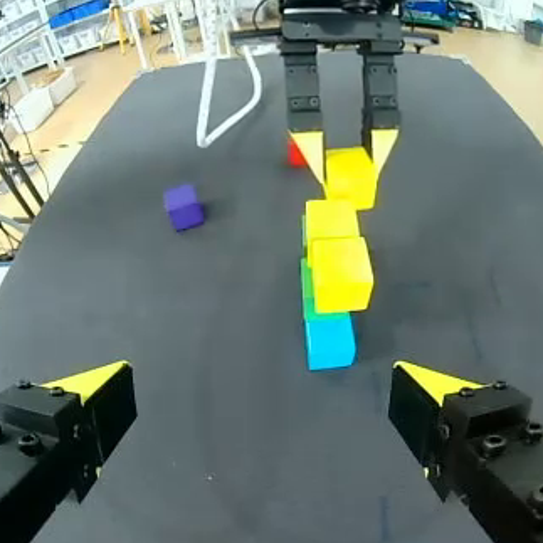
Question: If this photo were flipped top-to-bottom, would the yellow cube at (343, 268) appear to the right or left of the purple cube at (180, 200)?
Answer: right

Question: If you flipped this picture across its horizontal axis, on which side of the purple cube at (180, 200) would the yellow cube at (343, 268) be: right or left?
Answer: right

